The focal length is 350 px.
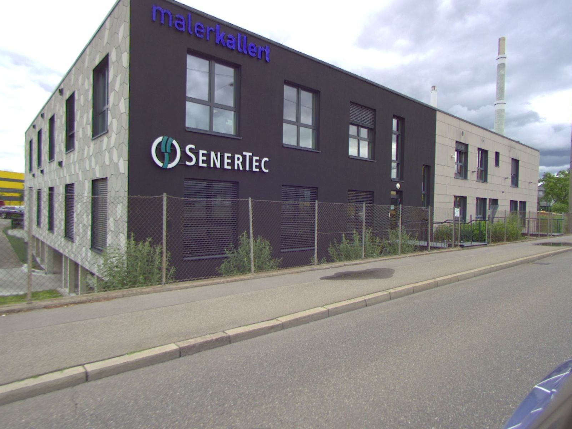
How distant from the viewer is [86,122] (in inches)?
507

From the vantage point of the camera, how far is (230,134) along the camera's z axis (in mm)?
11644

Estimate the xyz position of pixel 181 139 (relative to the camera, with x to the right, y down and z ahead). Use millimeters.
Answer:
(-3155, -2158, 10479)

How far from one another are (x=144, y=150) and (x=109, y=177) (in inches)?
75.3

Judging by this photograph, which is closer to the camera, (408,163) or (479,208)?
(408,163)

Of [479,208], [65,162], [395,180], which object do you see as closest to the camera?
[65,162]

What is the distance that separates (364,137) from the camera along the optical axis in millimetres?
17086

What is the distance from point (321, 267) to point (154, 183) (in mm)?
5210

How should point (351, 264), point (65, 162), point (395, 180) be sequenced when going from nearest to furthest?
point (351, 264) < point (65, 162) < point (395, 180)

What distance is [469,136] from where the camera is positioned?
24.5 metres

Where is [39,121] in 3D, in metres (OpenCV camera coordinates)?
(-16.31, -5.92, 22.34)

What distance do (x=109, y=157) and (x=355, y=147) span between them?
450 inches

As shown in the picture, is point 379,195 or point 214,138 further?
point 379,195

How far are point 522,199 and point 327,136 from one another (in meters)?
25.4

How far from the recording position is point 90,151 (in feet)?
40.9

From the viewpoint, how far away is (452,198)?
75.7 ft

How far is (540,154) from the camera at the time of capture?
116ft

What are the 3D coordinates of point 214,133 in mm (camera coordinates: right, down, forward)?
(-2293, -2494, 11216)

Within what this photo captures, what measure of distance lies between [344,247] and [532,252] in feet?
24.8

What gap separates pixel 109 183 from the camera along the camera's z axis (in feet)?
35.1

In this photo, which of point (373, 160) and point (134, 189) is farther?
point (373, 160)

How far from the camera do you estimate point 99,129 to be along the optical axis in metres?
12.4

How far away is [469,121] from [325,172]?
14.8 meters
